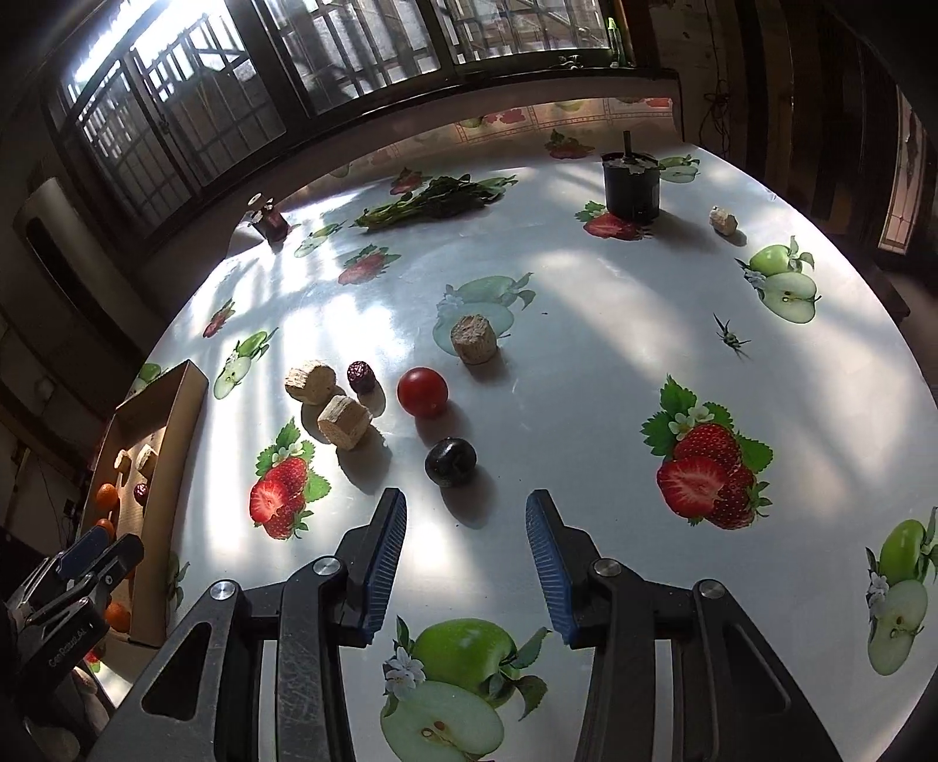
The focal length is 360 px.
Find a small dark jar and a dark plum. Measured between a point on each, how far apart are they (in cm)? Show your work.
Small dark jar: pixel (273, 222), depth ≈ 55.9 cm
Dark plum: pixel (450, 462), depth ≈ 17.8 cm
Gap across the image ≈ 52.3 cm
Depth gap = 55.9 - 17.8 = 38.1 cm
Total distance = sqrt(gap across the image^2 + depth gap^2) = sqrt(52.3^2 + 38.1^2) = 64.7 cm
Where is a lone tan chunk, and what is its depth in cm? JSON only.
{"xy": [723, 220], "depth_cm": 23.8}
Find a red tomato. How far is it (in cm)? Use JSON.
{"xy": [422, 392], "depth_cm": 20.7}
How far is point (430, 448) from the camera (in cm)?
21.0
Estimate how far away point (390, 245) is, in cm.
38.1
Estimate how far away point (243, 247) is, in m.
0.591
